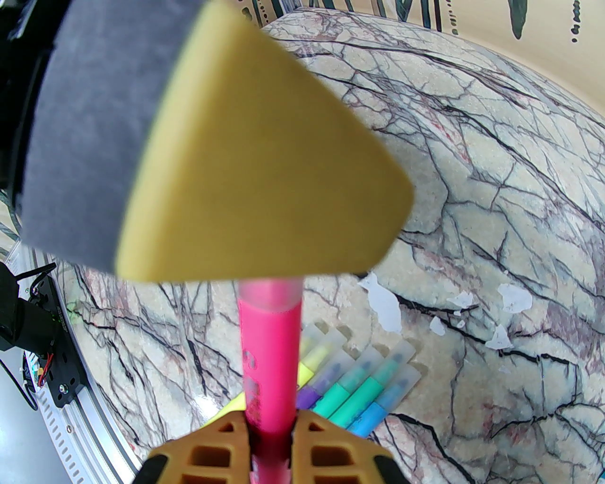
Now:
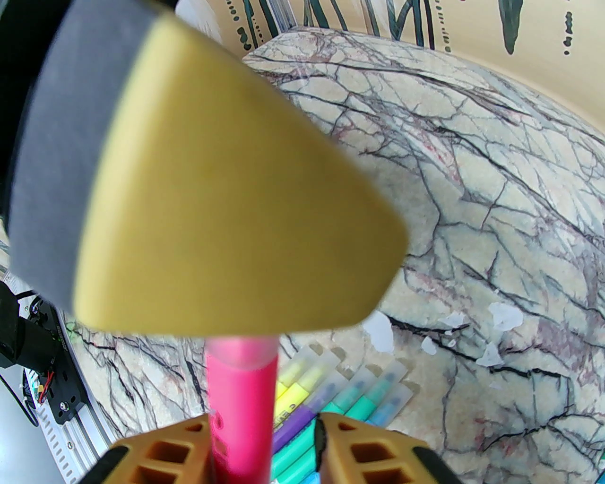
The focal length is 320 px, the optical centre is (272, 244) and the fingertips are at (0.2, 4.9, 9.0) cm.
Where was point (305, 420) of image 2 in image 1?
[309, 402]
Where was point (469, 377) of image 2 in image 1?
[477, 360]
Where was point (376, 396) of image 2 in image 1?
[383, 377]
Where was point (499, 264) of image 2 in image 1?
[508, 245]
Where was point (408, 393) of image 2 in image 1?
[416, 374]
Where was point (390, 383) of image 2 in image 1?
[397, 364]
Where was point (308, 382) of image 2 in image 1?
[313, 361]
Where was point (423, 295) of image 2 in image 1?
[431, 274]
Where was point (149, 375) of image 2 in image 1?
[149, 355]
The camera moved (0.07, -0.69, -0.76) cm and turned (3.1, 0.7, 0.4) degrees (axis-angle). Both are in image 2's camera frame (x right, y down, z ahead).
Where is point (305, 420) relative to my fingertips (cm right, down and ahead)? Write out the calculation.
Same point in image 1: (309, 402)
Lens distortion: small
Corrected for the turn = (309, 402) rotated by (-3.1, -0.7, -0.4) degrees = (307, 424)
Shift in y = 424 - 420 = 4 px, too small to triangulate
Depth by eye ≈ 20.5 cm
Right of the camera ≈ 2.4 cm
Down from the camera ≈ 12.8 cm
Offset = (right, down, depth) - fingertips = (2.4, 12.8, 20.5) - (0.2, 4.9, 9.0) = (2.2, 7.9, 11.5) cm
Would the fingertips close on that exact spot? no
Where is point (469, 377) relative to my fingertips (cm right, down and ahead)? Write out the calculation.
Same point in image 1: (477, 360)
Lens distortion: small
Corrected for the turn = (477, 360) rotated by (-3.1, -0.7, -0.4) degrees = (477, 378)
Shift in x = 477 - 469 = 8 px, too small to triangulate
Depth by eye ≈ 18.9 cm
Right of the camera ≈ 15.0 cm
Down from the camera ≈ 10.1 cm
Offset = (right, down, depth) - fingertips = (15.0, 10.1, 18.9) - (0.2, 4.9, 9.0) = (14.8, 5.2, 9.9) cm
Would the fingertips close on that exact spot? no
